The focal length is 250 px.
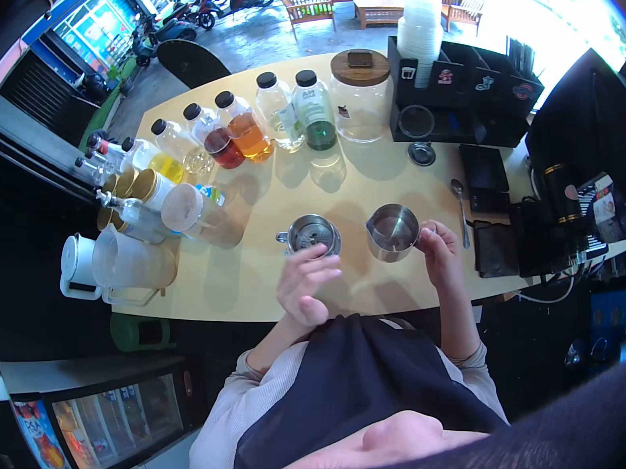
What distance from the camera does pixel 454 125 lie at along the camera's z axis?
55.1cm

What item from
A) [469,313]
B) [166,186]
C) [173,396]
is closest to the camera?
[469,313]

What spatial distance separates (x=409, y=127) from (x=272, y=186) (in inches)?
16.06

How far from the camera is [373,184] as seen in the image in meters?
0.572

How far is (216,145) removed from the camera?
582mm

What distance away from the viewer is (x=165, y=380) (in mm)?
1155

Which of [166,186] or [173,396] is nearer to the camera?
[166,186]

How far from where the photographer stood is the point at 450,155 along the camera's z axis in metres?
0.543

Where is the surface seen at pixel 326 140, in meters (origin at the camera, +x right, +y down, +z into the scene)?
(0.035, -0.236, 0.587)

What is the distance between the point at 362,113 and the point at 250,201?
0.391 meters

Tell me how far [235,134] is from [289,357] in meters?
0.515

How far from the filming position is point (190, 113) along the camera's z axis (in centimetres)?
43.9

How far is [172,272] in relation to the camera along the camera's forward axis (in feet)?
1.976

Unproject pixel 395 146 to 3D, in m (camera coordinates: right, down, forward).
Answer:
(0.229, -0.247, 0.626)

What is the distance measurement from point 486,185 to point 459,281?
340mm

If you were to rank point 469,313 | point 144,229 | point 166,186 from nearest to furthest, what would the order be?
1. point 469,313
2. point 166,186
3. point 144,229

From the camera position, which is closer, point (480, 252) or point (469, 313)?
point (469, 313)

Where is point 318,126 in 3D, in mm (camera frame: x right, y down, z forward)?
(13, -276, 581)

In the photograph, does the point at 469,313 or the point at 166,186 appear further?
the point at 166,186

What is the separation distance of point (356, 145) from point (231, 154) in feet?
1.102

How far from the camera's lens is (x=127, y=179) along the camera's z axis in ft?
1.657

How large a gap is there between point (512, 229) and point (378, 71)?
1.606 feet

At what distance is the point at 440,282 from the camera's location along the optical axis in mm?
324
